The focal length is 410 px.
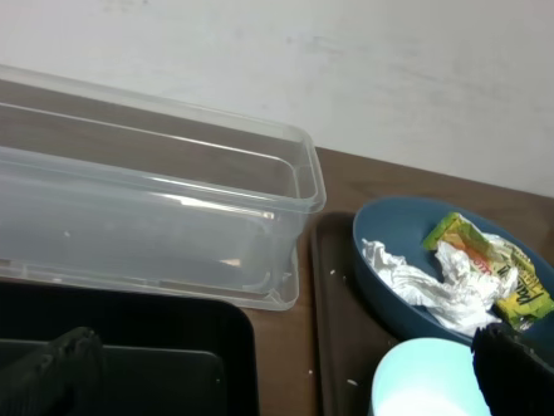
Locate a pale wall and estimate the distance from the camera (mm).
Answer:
(383,52), 553 mm

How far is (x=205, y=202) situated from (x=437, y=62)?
17.39 inches

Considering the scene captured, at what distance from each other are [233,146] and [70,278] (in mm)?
175

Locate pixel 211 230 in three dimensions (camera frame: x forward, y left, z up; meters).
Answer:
(0.296, 0.047, -0.016)

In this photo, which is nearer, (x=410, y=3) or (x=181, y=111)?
(x=181, y=111)

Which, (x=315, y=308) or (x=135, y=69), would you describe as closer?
(x=315, y=308)

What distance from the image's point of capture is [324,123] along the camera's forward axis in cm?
60.8

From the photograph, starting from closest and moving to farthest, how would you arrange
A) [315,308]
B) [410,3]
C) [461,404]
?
[461,404] < [315,308] < [410,3]

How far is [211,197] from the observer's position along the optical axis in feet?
0.890

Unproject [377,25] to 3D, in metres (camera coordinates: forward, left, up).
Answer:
(0.535, -0.134, 0.242)

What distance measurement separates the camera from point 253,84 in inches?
22.71

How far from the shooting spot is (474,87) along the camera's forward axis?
0.579 m

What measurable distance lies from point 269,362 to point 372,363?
0.078 meters

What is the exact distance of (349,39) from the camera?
21.45 inches

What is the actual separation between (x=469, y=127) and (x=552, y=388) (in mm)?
615

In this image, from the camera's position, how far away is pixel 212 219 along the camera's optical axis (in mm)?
288

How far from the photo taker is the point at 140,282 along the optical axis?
317 millimetres

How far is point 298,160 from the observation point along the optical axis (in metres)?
0.367
